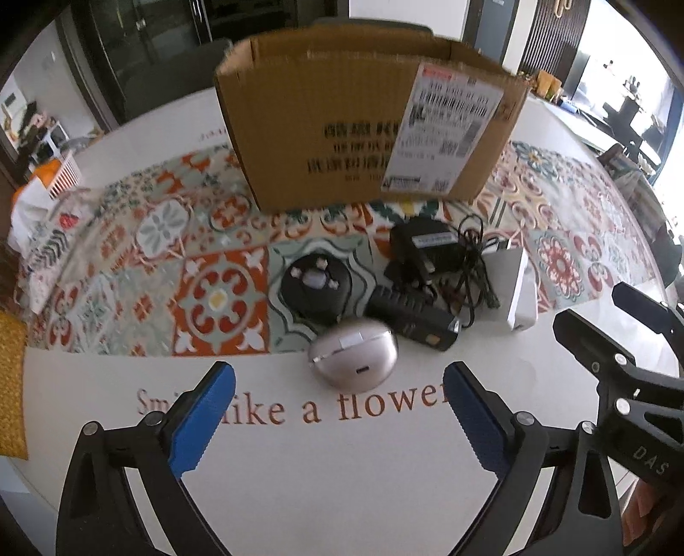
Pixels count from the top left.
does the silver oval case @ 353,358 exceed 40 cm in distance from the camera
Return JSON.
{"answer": false}
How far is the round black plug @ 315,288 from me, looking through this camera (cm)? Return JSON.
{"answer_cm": 18.9}
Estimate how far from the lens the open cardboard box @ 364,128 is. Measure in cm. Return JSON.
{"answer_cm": 16.5}
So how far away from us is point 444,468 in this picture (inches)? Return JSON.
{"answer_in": 6.2}
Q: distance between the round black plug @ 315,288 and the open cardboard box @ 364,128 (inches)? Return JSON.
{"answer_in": 4.9}
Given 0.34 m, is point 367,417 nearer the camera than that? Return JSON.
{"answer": true}
